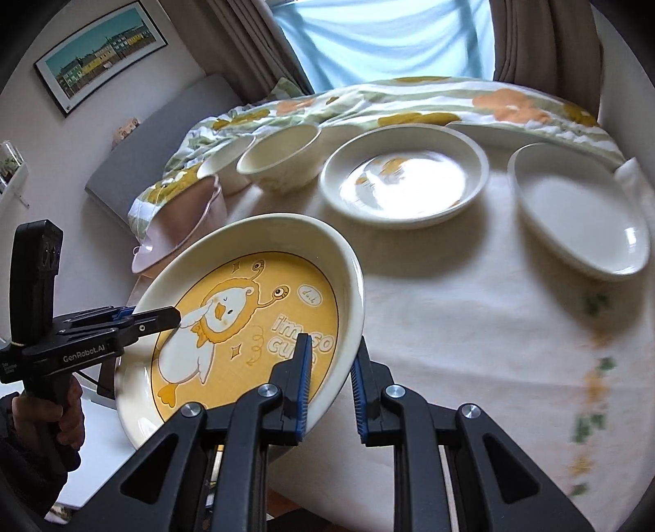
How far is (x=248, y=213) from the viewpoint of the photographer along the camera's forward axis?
311 mm

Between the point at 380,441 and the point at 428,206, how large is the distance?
208mm

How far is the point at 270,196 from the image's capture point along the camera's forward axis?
311 millimetres

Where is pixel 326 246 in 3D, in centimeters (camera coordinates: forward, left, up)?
(14.7, 0.0, 1.7)

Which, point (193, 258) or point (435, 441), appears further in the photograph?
point (193, 258)

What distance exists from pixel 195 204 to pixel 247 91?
4.568 feet

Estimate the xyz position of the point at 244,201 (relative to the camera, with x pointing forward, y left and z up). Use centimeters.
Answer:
(33.0, 11.5, 10.6)

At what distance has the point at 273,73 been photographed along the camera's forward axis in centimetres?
109.6

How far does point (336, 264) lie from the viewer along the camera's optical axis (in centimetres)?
14.0

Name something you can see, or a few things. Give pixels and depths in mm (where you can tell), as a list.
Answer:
- white dish (581, 217)
- tabletop (471, 327): 151 mm
- cream plate (405, 180): 244 mm

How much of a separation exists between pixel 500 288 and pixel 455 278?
0.038 meters

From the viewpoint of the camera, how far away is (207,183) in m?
0.308

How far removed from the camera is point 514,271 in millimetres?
156

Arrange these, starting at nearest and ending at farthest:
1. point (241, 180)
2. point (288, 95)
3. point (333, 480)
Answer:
point (333, 480) < point (241, 180) < point (288, 95)

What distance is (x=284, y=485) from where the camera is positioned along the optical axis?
5.24 inches

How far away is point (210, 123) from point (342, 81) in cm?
77.3

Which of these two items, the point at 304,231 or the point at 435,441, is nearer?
the point at 435,441

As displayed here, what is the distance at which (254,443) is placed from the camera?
2.16 inches
